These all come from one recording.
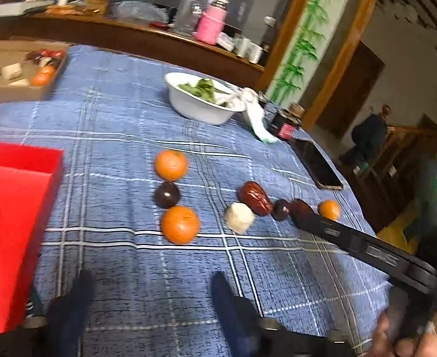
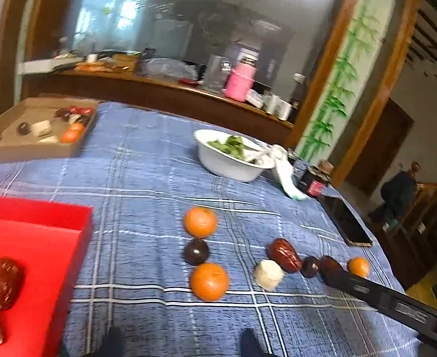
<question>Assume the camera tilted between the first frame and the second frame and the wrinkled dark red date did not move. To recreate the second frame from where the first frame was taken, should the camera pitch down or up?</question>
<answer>Up</answer>
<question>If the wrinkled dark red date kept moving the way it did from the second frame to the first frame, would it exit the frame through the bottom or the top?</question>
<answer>The top</answer>
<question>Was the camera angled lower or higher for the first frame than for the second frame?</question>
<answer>Lower</answer>
